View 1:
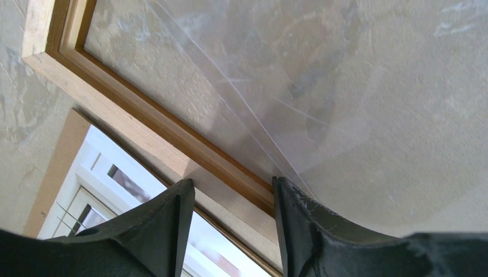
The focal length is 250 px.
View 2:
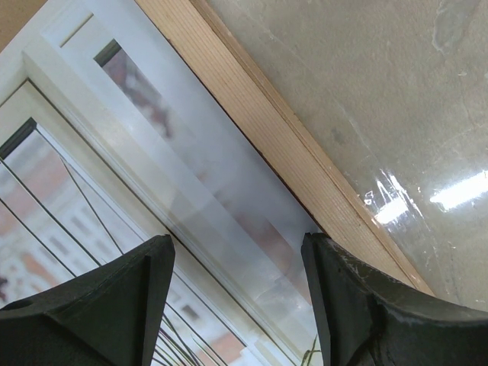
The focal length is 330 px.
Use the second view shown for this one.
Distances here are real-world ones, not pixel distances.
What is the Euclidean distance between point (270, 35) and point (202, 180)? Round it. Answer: 7 centimetres
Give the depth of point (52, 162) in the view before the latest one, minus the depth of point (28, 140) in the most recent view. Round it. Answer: 5 centimetres
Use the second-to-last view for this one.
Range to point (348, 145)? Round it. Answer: 13 centimetres
